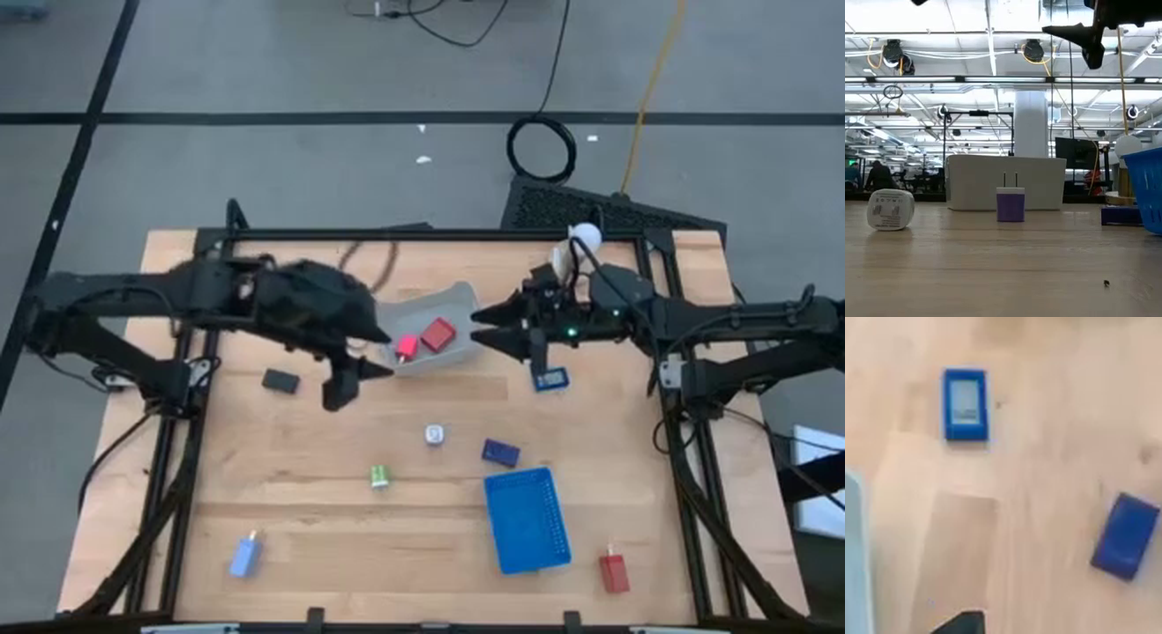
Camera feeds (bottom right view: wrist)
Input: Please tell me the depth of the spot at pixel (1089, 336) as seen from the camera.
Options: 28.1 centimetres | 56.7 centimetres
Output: 56.7 centimetres
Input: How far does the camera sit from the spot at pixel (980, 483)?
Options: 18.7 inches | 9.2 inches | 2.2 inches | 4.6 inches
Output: 18.7 inches
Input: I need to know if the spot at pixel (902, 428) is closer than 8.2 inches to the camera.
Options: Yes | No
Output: No
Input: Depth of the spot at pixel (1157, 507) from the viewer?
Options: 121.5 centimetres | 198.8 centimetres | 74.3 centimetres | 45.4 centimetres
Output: 45.4 centimetres
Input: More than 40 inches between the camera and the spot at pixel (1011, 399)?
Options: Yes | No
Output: No
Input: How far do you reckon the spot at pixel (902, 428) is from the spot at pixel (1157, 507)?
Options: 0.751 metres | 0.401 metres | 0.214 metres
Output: 0.214 metres
